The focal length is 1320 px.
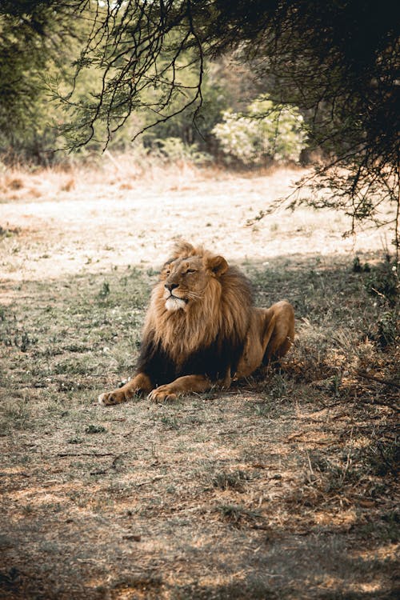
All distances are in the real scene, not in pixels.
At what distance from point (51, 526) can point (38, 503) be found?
60 cm

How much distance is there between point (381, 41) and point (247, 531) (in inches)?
183

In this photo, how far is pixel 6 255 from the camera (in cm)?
2786

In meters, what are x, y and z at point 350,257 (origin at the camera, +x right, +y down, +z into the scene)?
(2.89, -0.82, 25.42)

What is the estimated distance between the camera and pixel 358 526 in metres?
7.15

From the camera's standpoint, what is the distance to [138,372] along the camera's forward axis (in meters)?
12.6

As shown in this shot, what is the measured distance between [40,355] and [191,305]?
352 cm

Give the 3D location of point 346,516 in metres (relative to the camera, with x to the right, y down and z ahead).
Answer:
(0.81, 1.20, 7.35)

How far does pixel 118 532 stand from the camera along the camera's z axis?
7230 mm

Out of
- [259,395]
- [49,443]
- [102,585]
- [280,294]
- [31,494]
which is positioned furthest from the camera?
[280,294]

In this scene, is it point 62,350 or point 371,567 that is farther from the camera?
point 62,350

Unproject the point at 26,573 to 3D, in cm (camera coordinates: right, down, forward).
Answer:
(-85, 133, 642)

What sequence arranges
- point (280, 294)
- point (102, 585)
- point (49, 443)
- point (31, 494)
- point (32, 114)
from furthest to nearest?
1. point (32, 114)
2. point (280, 294)
3. point (49, 443)
4. point (31, 494)
5. point (102, 585)

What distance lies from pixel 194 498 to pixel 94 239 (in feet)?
79.1

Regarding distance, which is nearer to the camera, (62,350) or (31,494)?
(31,494)

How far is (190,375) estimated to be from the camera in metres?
12.3

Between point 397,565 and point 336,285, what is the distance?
564 inches

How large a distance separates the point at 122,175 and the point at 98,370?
40373mm

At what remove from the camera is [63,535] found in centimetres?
718

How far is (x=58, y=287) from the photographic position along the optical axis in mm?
22469

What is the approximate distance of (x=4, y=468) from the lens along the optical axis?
29.9ft

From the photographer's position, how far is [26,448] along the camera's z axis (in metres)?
9.90

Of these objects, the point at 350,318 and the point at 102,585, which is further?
the point at 350,318
